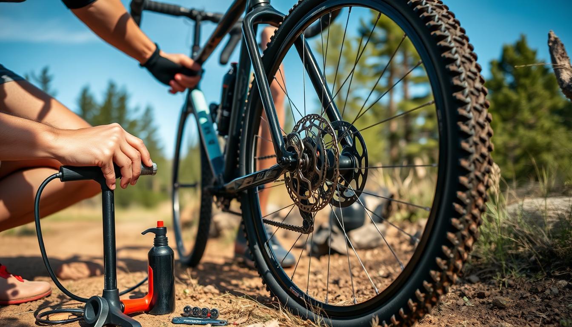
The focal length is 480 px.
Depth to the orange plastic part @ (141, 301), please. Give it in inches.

Roughly 34.1 in from the viewpoint.

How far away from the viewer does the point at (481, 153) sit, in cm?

62.1 cm, roughly.

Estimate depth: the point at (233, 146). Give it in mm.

The depth is 1109 mm.

